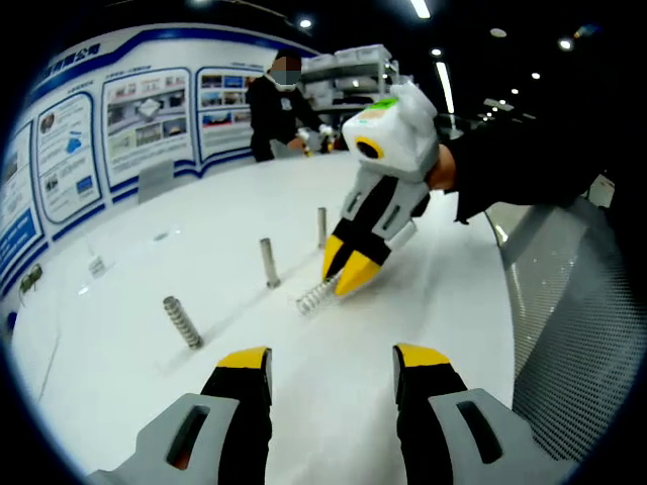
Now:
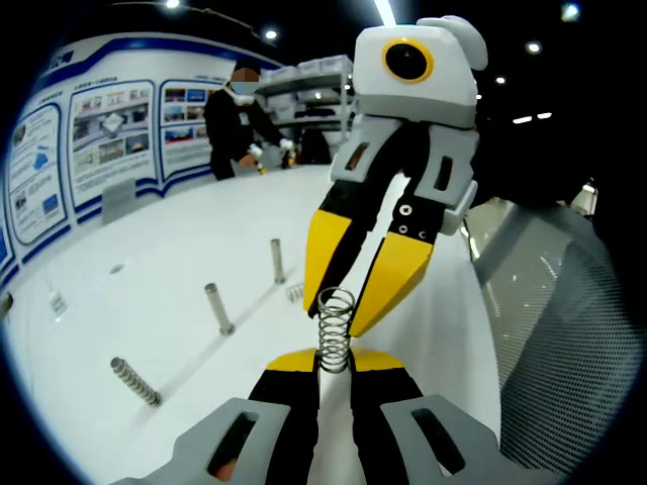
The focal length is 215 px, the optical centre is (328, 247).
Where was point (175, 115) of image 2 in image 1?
[212, 100]
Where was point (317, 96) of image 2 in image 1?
[355, 84]
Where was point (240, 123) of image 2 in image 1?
[281, 108]
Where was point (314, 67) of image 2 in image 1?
[351, 55]
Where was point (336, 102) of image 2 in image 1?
[373, 90]
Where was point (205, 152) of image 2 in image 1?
[244, 135]
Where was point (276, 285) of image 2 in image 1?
[319, 249]
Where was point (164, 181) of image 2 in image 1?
[202, 163]
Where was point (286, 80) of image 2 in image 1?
[323, 68]
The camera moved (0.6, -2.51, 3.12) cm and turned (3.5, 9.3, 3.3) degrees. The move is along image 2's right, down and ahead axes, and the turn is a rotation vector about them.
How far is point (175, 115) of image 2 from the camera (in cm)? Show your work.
Match in image 1: (212, 100)
Lens distortion: too large to triangulate
Depth ≈ 144.7 cm
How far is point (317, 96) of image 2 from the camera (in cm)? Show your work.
Match in image 1: (355, 84)
Lens distortion: too large to triangulate
Depth ≈ 350.9 cm
